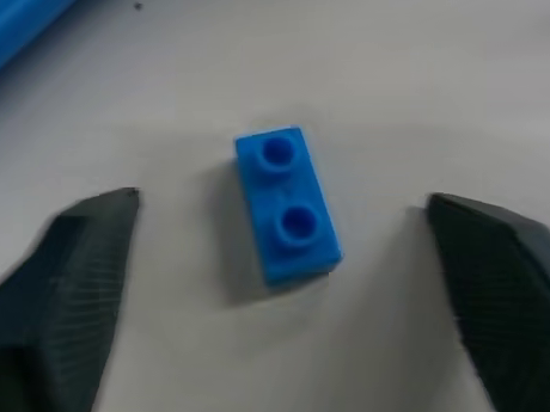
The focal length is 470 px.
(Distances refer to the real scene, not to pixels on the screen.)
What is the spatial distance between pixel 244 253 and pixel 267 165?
0.82 inches

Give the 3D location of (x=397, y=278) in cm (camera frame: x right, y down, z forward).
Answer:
(2.6, 1.5, 10.3)

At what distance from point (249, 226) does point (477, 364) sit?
5.2cm

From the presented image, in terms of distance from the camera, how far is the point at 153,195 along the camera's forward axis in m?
0.109

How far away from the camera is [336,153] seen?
0.367 ft

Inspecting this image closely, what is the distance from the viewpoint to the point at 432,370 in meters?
0.095

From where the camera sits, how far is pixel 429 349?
97 mm

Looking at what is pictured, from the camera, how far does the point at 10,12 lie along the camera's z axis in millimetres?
91

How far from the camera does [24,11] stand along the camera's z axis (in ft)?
0.304

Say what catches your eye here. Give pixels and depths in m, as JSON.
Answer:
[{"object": "lone brick", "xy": [283, 203], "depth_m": 0.098}]

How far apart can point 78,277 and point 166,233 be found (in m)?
0.038

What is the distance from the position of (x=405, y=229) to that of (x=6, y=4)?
3.84 inches

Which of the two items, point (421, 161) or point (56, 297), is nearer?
point (56, 297)

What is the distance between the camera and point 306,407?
93 millimetres

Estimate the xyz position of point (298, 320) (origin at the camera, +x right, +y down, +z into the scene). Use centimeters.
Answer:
(0.5, 2.4, 10.0)

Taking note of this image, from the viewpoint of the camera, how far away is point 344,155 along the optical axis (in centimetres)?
11.2
